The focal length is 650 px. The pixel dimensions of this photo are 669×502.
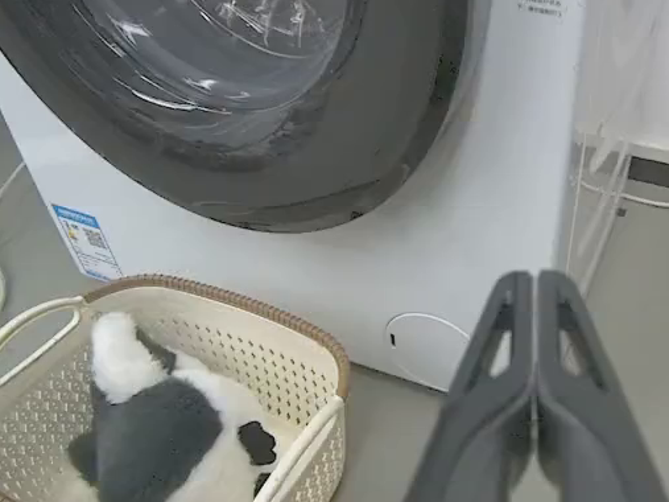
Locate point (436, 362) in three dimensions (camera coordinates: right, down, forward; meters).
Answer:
(0.101, 0.113, 0.655)

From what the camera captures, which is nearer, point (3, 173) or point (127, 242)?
point (127, 242)

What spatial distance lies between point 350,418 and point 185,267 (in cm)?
24.8

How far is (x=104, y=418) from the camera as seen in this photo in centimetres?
63.9

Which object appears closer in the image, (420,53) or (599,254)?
(420,53)

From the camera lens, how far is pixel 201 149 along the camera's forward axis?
0.59 metres

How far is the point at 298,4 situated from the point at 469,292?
0.28m

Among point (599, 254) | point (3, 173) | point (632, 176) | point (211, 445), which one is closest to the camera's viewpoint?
point (211, 445)

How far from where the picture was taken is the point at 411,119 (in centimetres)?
44.0

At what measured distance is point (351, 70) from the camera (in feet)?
1.49

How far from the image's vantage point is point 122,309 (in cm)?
71.4

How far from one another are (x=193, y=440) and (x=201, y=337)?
0.15 metres

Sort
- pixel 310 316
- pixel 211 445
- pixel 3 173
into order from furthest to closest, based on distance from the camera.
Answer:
pixel 3 173, pixel 310 316, pixel 211 445

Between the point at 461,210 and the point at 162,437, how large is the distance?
1.015 ft

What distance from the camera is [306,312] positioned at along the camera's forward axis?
71.6cm

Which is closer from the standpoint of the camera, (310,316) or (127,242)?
(310,316)

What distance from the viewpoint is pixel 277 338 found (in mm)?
653

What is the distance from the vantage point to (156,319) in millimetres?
723

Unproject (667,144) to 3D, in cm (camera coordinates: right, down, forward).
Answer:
(50.6, -16.9, 91.6)

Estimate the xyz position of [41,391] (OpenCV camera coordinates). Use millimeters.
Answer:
(-259, 129, 678)

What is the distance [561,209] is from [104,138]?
41.2 centimetres

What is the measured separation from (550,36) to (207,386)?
1.385 feet

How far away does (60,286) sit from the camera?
0.96 m
